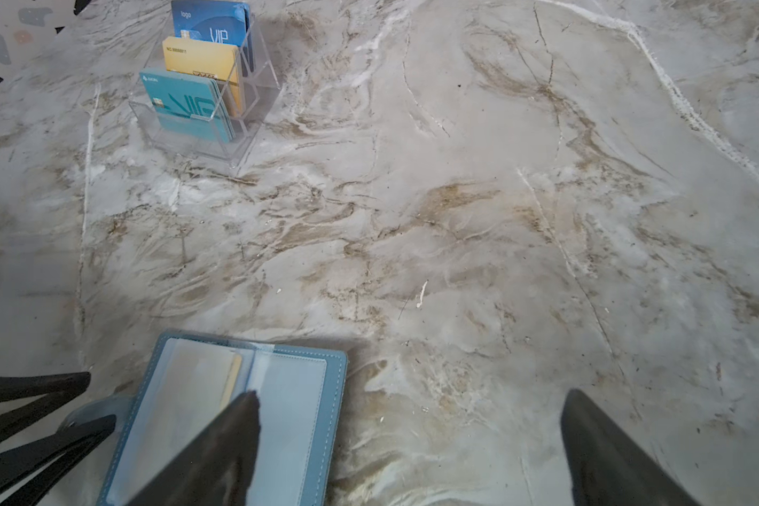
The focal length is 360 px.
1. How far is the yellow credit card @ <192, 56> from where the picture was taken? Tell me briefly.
The depth is 0.326 m.
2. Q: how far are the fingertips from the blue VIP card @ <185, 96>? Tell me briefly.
It measures 0.335 m.
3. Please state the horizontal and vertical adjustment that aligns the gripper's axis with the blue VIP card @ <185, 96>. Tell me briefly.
You'd move 0.205 m left and 0.027 m up.
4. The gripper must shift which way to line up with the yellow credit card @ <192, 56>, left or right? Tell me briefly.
Left.
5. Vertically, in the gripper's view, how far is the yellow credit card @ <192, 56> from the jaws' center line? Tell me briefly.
Estimate: 0.056 m up.
